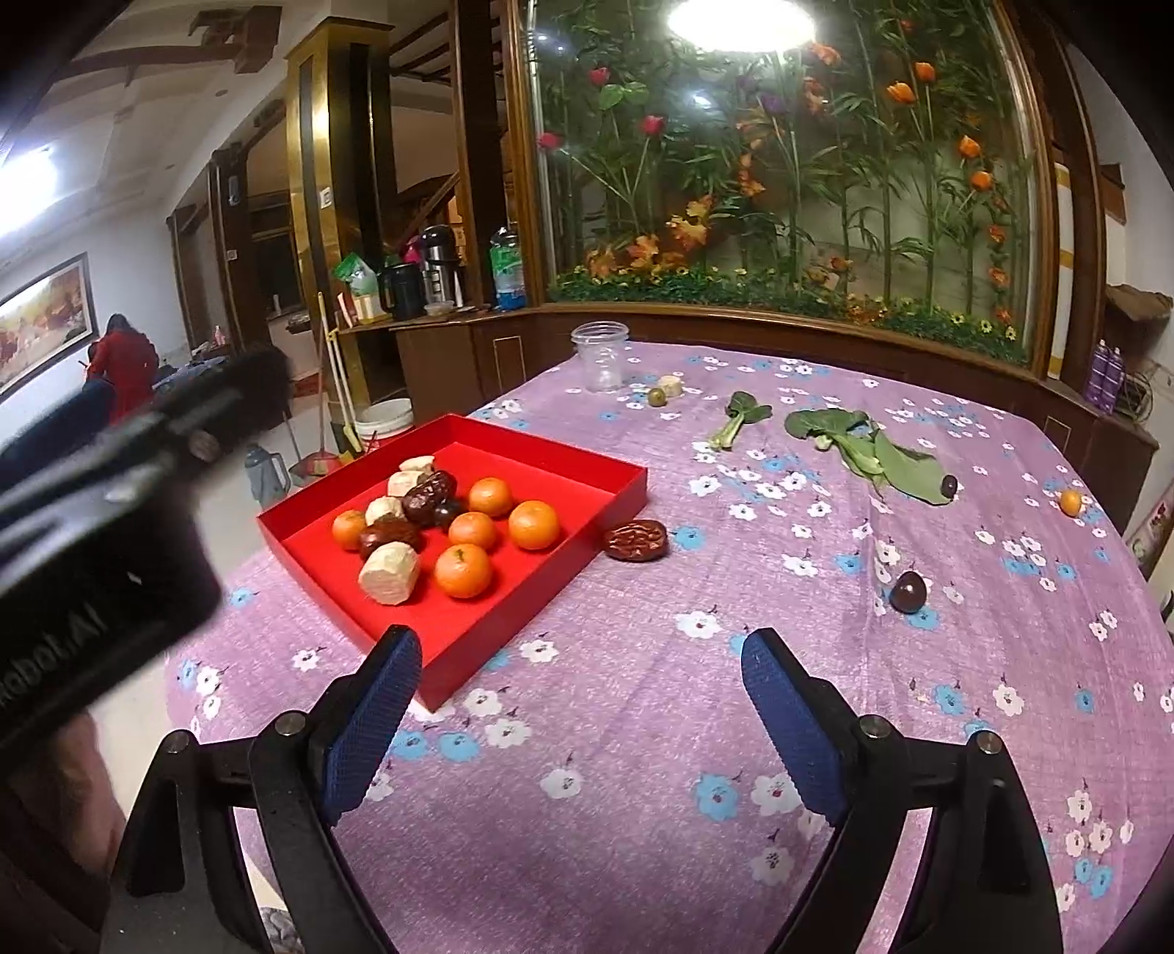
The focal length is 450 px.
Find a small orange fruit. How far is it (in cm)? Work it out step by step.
Position in the image: (532, 521)
Endpoints: (508, 525), (558, 525)
Apparent size = 558 - 508 = 50 px
Physical size: about 3.5 cm
Distance from the camera = focal length * physical size / apparent size = 450 * 3.5 / 50 = 31.5 cm
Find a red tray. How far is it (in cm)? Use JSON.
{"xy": [438, 621], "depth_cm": 26.6}
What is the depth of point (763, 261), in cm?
119.6
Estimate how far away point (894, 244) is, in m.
0.965
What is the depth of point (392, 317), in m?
1.712
